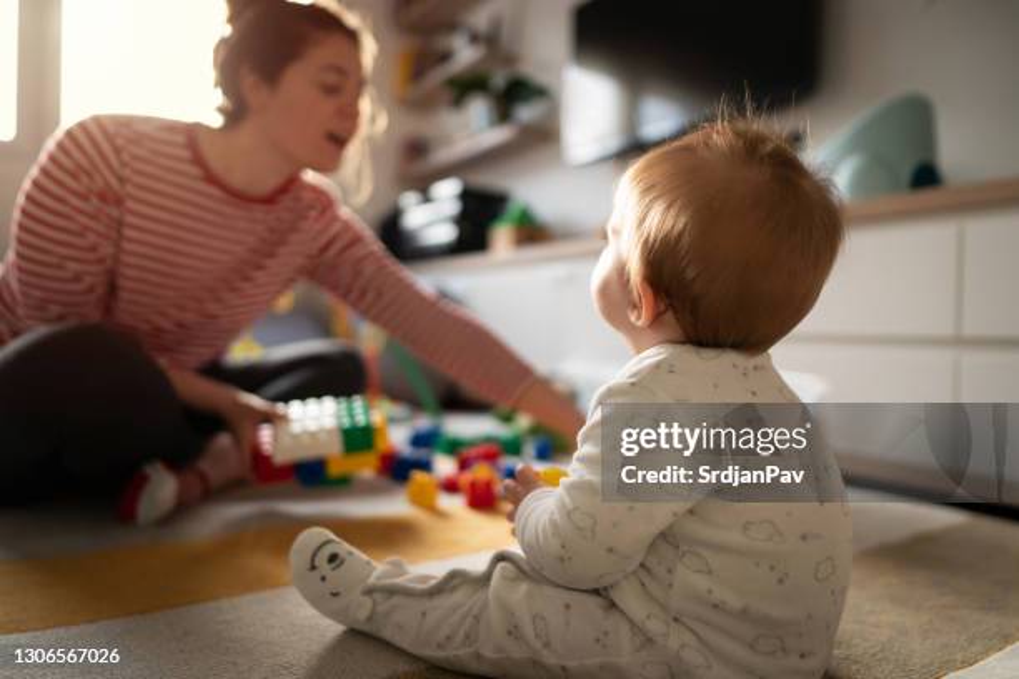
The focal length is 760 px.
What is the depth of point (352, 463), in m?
1.044
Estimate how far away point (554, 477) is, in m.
0.546
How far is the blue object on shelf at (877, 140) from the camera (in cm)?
120.7
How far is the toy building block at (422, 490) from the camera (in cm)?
95.6
